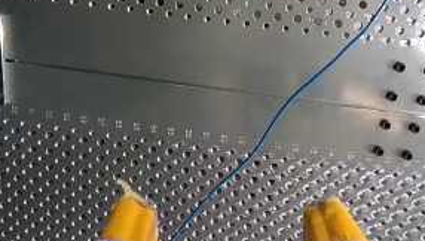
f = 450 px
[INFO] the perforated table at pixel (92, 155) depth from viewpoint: 521 mm.
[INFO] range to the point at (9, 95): 513 mm.
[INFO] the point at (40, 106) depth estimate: 512 mm.
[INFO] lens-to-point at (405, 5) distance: 434 mm.
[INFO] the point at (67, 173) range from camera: 532 mm.
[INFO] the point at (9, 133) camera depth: 526 mm.
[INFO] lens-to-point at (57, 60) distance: 495 mm.
